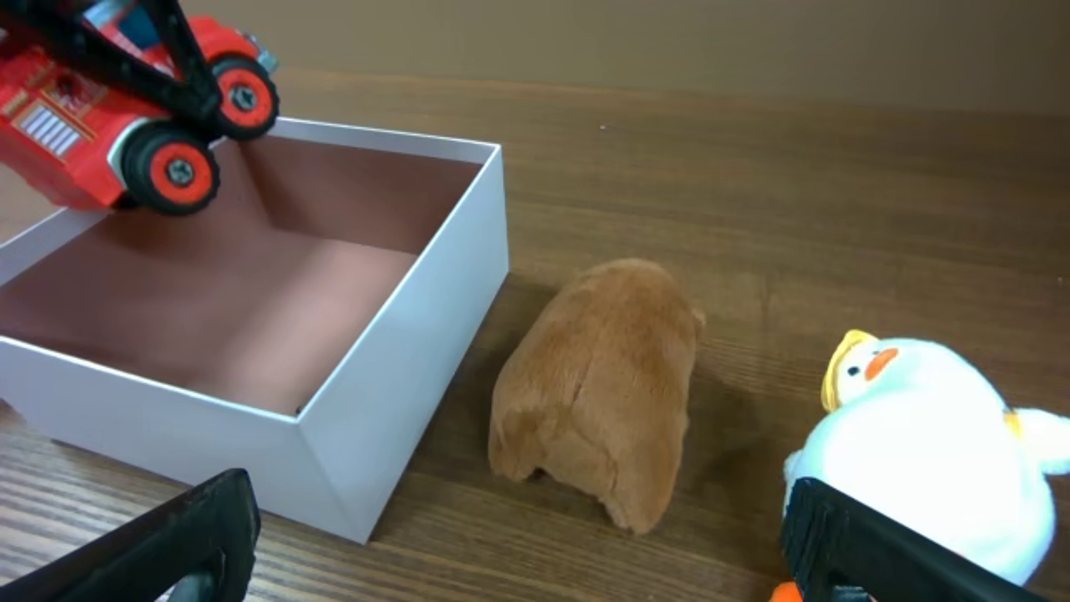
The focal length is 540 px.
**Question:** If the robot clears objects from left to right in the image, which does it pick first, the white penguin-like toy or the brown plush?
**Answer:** the brown plush

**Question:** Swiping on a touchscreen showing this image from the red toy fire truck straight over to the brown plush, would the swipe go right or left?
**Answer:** right

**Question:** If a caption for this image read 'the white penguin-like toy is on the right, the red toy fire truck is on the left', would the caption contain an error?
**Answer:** no

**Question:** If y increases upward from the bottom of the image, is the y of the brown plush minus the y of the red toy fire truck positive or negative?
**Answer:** negative

